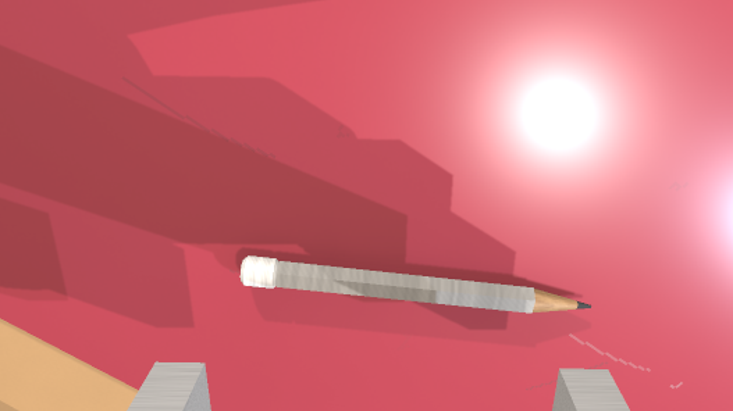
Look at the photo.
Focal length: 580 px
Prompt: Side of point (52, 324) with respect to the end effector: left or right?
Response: left

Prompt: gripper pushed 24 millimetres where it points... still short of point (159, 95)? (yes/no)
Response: yes

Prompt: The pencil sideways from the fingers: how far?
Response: right 4 millimetres

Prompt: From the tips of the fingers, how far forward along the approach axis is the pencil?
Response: 29 millimetres

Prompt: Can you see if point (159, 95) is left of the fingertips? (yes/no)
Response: yes

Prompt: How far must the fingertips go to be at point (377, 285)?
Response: 32 millimetres

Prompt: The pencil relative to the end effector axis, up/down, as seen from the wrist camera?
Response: up 13 millimetres

